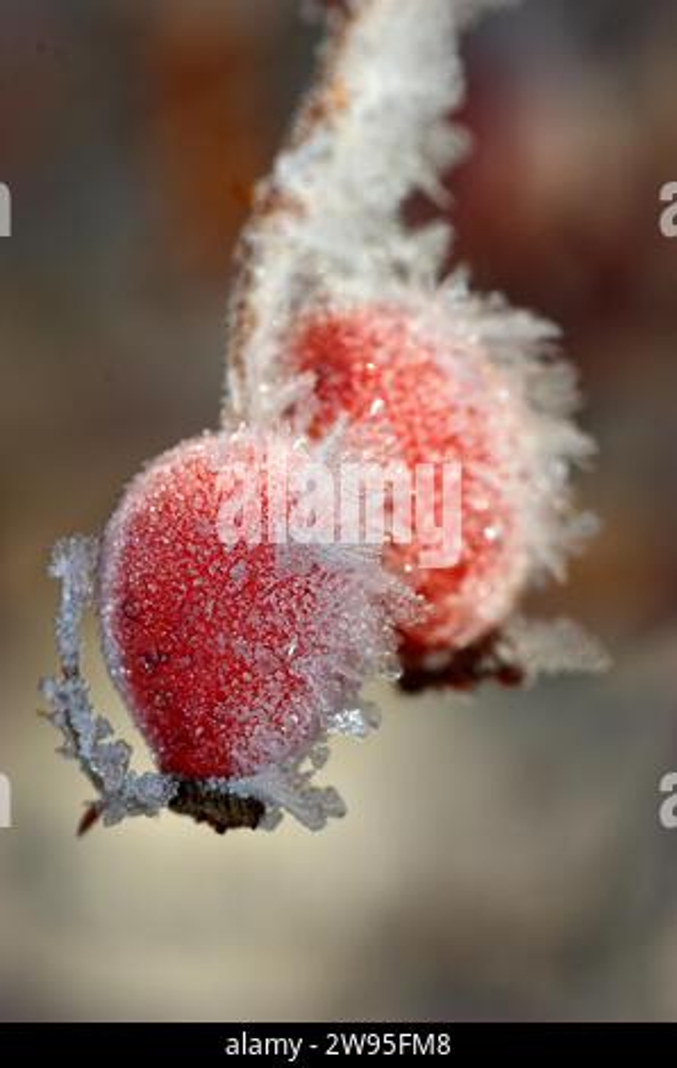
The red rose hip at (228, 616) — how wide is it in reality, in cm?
1.1 centimetres
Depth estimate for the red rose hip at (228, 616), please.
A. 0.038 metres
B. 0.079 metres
B. 0.079 metres
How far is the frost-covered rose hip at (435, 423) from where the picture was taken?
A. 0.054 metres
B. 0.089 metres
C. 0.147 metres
B. 0.089 metres
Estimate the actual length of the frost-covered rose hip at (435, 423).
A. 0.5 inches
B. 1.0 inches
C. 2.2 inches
A. 0.5 inches
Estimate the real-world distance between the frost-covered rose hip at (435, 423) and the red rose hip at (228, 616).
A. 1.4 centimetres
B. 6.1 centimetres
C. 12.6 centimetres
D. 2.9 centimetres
A. 1.4 centimetres
